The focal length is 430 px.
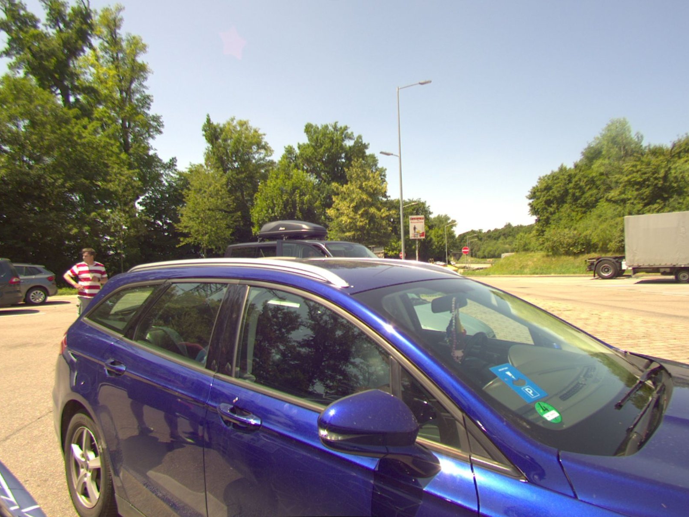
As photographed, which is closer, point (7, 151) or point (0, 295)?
point (0, 295)

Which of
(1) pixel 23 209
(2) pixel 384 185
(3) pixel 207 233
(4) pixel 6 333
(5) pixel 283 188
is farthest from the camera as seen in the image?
(5) pixel 283 188

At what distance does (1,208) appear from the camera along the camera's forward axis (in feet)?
76.3

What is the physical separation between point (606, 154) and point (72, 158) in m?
47.1

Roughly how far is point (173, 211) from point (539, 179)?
136ft

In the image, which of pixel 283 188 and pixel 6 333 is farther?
pixel 283 188

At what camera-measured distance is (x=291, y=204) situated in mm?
34764

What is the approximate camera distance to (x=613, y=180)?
1561 inches

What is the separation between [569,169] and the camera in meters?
50.2

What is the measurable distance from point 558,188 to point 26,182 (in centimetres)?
4675

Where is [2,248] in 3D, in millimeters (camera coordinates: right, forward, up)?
(-19833, 24535, 538)

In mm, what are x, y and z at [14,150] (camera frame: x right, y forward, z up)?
(-20602, 26430, 6548)

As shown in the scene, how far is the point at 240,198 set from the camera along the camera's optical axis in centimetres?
4715

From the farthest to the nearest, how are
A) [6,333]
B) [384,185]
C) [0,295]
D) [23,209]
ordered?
[23,209]
[384,185]
[0,295]
[6,333]

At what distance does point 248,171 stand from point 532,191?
108 feet

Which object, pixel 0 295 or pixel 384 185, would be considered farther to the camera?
pixel 384 185

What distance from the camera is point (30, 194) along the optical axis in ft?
83.1

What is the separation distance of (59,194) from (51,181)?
806 mm

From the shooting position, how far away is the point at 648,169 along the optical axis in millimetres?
35900

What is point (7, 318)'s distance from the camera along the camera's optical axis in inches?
477

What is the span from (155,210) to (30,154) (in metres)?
11.4

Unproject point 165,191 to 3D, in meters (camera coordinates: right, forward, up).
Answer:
(-17.05, 40.53, 6.23)

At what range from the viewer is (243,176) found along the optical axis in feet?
153
